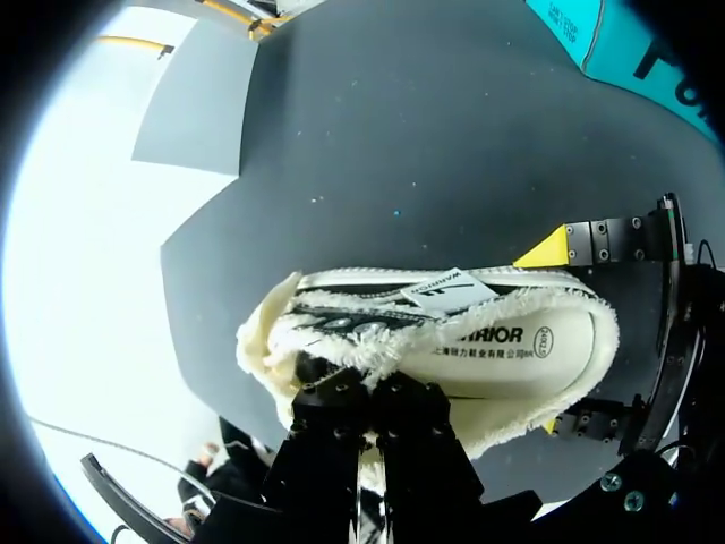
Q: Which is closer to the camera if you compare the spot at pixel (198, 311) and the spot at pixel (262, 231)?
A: spot at pixel (262, 231)
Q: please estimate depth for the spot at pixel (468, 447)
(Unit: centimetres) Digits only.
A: 8.4
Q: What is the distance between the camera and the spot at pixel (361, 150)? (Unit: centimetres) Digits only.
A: 16.5
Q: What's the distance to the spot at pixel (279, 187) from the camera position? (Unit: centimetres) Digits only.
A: 20.5
